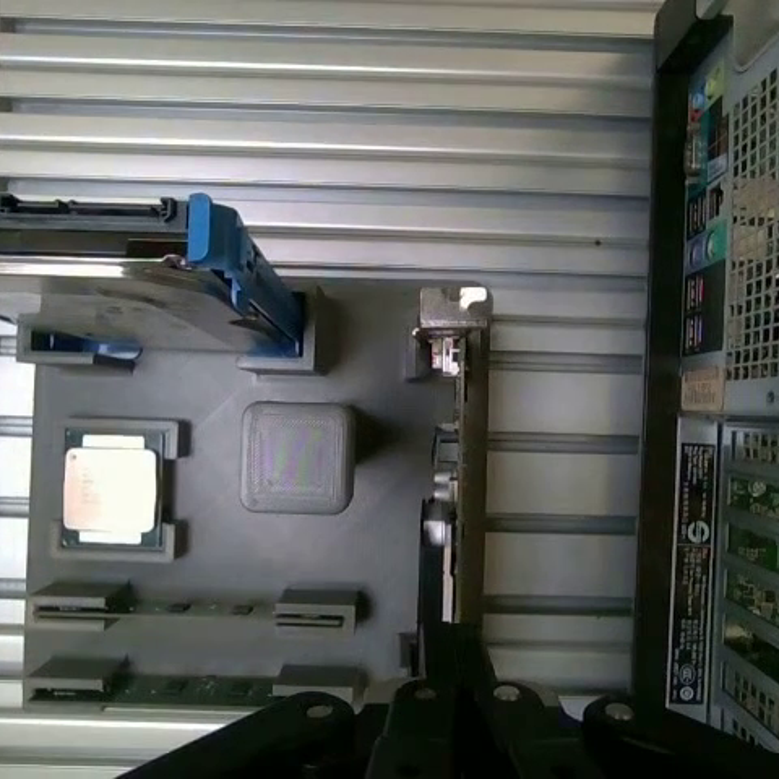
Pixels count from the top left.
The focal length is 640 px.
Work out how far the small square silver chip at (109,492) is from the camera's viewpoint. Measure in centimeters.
It's 28.9 cm away.
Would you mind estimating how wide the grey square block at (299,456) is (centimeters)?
I'd estimate 2.9 cm.
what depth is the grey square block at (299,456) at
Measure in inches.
The grey square block at (299,456) sits about 6.5 in away.
